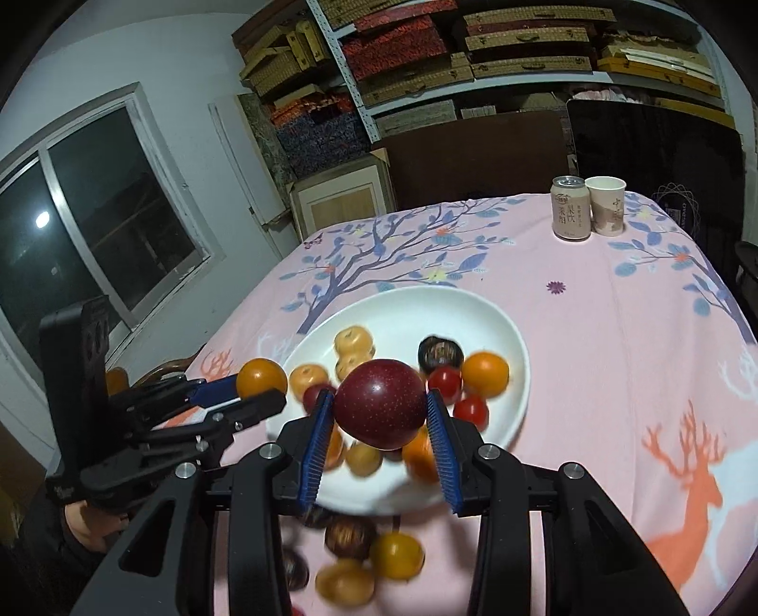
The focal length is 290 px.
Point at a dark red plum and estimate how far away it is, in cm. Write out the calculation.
Position in the image: (381, 410)
Opposite edges: (345, 377), (420, 428)
Size in the image = sqrt((420 - 345)**2 + (428 - 377)**2) = 91 px
Actual size ~ 3.6 cm
Distance from the camera = focal length * actual size / size in the image = 290 * 3.6 / 91 = 11.5 cm
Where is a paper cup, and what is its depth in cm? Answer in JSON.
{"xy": [606, 205], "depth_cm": 31.4}
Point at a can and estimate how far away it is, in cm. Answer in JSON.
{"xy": [571, 207], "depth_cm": 33.5}
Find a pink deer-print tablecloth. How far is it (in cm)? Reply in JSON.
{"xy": [616, 331], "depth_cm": 23.0}
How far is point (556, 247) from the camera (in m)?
0.375
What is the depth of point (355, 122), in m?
1.251
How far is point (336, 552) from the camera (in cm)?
16.4
